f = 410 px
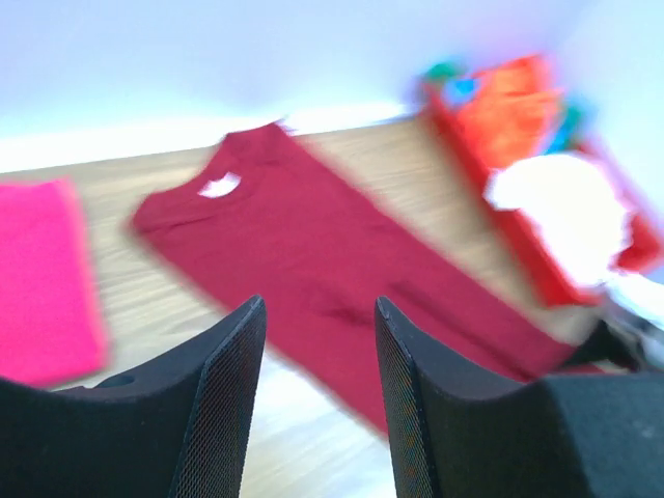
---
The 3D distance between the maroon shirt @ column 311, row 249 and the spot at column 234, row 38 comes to 10 in.
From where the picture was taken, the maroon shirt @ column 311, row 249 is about 21 in away.
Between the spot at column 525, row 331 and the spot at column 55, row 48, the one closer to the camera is the spot at column 55, row 48.
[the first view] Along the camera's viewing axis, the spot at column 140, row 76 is 18 in out.
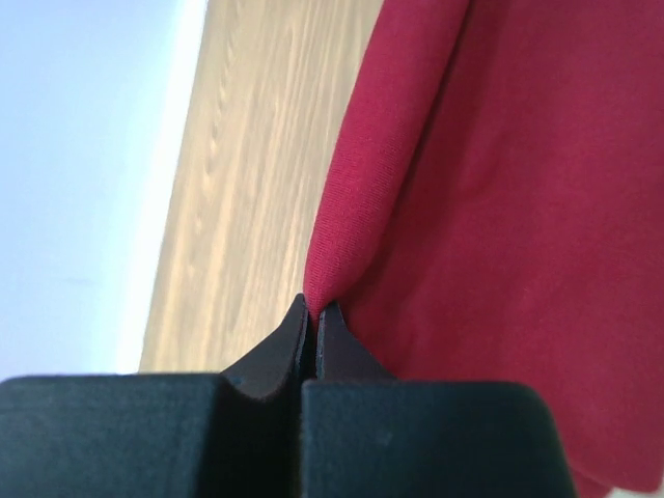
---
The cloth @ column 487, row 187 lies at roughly 7 in from the camera.
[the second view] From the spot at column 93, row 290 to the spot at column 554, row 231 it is 17 in.
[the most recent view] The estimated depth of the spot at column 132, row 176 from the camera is 17 in.
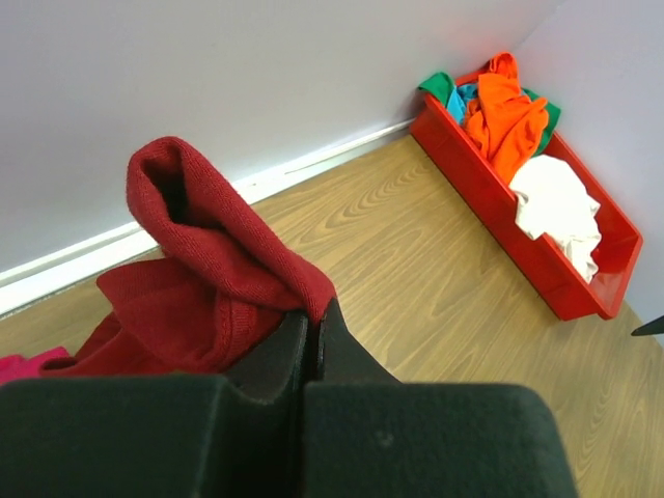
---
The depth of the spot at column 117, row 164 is 12 in.
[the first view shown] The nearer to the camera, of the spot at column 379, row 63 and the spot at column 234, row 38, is the spot at column 234, row 38.
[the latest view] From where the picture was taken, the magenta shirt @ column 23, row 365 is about 11 in away.
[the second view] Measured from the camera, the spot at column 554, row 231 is 7 in away.
